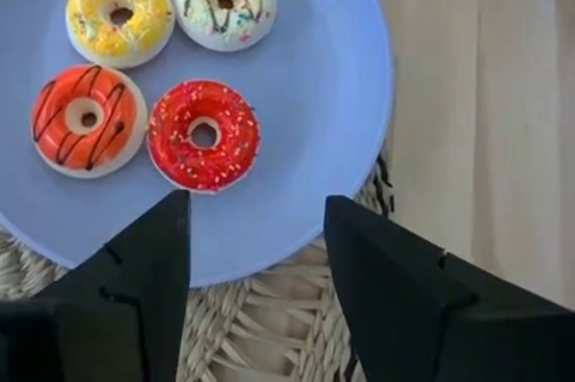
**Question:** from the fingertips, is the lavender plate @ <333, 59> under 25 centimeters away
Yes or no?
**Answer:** yes

